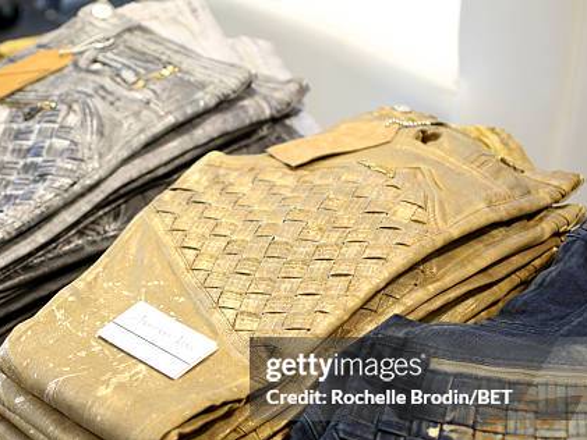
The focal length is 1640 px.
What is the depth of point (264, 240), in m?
1.149
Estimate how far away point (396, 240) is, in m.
1.115
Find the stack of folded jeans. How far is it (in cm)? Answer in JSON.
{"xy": [230, 287], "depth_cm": 112.2}
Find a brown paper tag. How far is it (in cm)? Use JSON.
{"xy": [335, 142], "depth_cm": 122.9}
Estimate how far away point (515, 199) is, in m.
1.158
